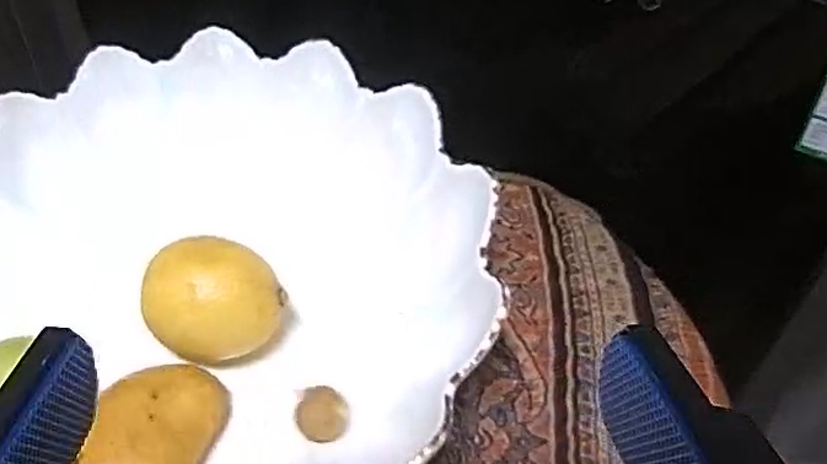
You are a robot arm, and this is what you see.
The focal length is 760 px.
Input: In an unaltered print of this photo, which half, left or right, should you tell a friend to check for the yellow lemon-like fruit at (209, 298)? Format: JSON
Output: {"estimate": "left"}
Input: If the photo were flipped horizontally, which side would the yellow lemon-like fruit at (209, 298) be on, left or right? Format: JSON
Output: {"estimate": "right"}
